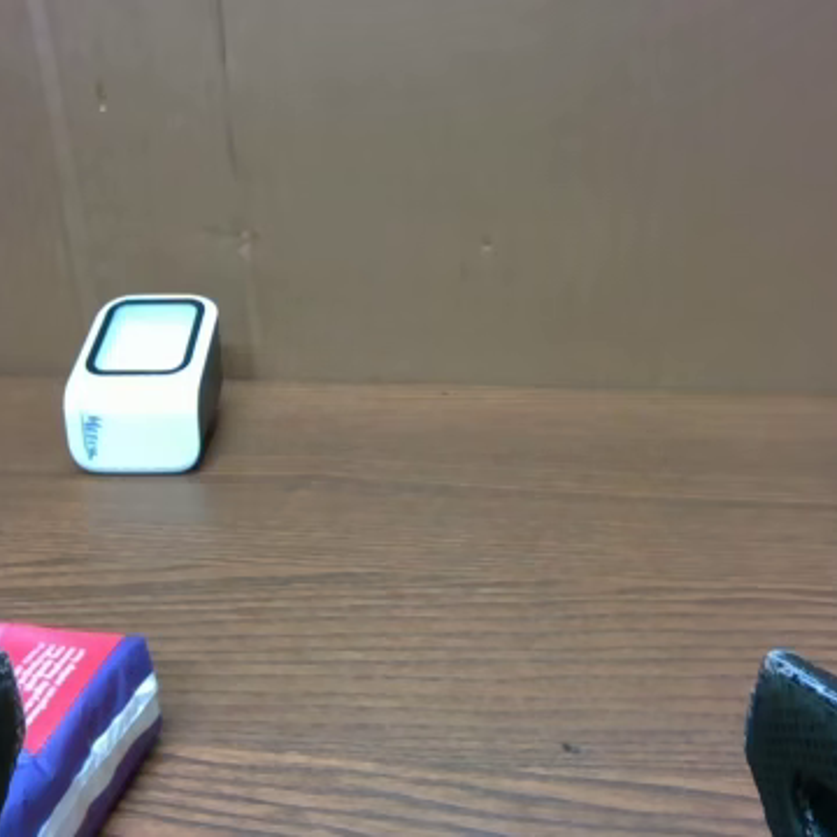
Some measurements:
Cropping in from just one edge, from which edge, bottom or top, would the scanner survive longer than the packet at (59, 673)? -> Bottom.
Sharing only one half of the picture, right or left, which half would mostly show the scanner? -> Left.
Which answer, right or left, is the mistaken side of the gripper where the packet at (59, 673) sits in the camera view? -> Right.
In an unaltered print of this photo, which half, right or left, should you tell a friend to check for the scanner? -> Left.
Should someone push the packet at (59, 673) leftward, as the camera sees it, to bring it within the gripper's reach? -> No.
